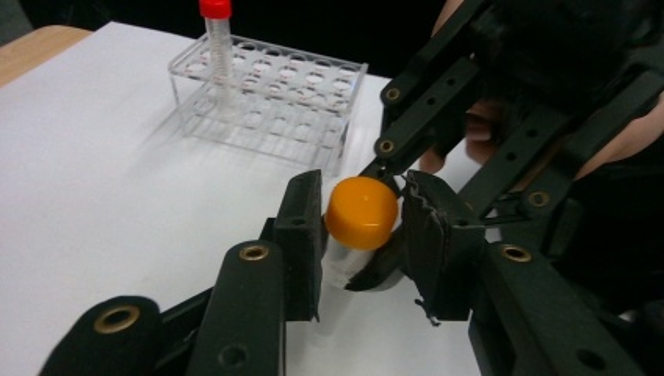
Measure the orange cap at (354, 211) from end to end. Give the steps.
Real size: about 2.0 cm
Edges: (327, 205), (394, 221)
Apparent size = sqrt((394 - 327)^2 + (221 - 205)^2) = 69 px
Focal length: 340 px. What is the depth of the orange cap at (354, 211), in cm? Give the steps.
Depth = focal length * real size / apparent size = 340 * 2.0 / 69 = 9.9 cm
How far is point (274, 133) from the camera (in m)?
0.335
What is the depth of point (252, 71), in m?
0.289
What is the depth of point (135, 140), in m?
0.313
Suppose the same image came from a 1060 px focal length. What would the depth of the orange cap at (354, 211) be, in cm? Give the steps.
Depth = focal length * real size / apparent size = 1060 * 2.0 / 69 = 30.7 cm
